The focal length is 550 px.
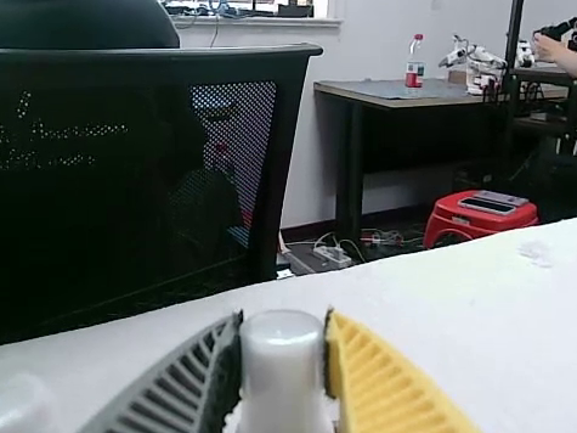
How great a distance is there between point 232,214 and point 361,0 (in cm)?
191.5

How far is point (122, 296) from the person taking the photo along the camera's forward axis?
618mm

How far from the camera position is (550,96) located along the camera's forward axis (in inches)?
77.05

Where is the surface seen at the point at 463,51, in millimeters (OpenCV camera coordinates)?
(741, -697, 2301)

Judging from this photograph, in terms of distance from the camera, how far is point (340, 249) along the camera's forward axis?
7.719 feet

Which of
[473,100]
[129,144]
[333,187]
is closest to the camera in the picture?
[129,144]

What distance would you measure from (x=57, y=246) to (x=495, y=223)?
1335 millimetres

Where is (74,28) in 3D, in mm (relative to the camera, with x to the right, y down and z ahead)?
(-276, -243, 717)

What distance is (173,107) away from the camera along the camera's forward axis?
20.66 inches

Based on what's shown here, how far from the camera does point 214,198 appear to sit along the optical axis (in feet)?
2.053

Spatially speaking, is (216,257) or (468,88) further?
(468,88)

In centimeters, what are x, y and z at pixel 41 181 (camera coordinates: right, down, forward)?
(-22.8, -3.2, 51.5)

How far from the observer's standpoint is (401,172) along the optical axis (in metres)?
2.501

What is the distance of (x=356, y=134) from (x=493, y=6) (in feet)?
3.193

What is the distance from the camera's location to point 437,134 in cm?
245.4

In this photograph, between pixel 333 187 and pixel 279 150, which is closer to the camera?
pixel 279 150

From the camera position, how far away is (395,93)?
2.040 metres

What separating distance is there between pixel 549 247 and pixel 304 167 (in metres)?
1.886

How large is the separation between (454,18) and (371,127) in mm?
682

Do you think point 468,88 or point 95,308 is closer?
point 95,308

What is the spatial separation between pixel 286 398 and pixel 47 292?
1.690ft

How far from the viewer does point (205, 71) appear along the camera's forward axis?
1.678 ft

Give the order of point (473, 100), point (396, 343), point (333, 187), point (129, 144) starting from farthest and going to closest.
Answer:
point (333, 187) → point (473, 100) → point (129, 144) → point (396, 343)
